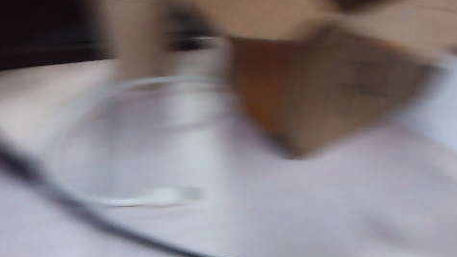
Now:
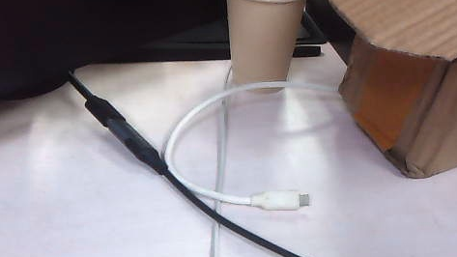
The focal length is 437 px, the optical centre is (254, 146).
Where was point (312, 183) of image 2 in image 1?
[202, 175]
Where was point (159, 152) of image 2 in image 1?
[37, 161]
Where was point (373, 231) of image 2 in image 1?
[261, 215]
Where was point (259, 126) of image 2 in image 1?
[147, 123]
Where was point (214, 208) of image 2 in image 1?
[98, 213]
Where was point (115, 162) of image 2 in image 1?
out of view
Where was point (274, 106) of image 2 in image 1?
[163, 102]
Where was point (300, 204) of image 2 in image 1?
[190, 198]
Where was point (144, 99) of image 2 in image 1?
[19, 108]
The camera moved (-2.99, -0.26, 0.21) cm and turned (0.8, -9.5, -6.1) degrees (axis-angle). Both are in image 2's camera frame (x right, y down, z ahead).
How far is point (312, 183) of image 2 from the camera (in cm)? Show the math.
Same point in image 1: (202, 175)
Lens distortion: small
With the camera's turn undone = (202, 175) rotated by (-0.8, 9.5, 6.1) degrees = (271, 179)
Disparity in x = 271 - 312 = -41 px
Pixels from centre = 271 - 254 = 17 px
Depth = (focal length * move right - pixels from centre * move ahead) / disparity = (437 * (-2.99) - 17 * 0.21) / (-41) = (-1306.63 - 3.57) / (-41) = -1310.2 / (-41) = 32.0 cm
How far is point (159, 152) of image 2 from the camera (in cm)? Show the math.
Same point in image 1: (37, 161)
Lens distortion: small
With the camera's turn undone = (37, 161) rotated by (-0.8, 9.5, 6.1) degrees = (120, 148)
Disparity in x = 120 - 159 = -39 px
Pixels from centre = 120 - 254 = -134 px
Depth = (focal length * move right - pixels from centre * move ahead) / disparity = (437 * (-2.99) - (-134) * 0.21) / (-39) = (-1306.63 - (-28.14)) / (-39) = -1278.49 / (-39) = 32.8 cm
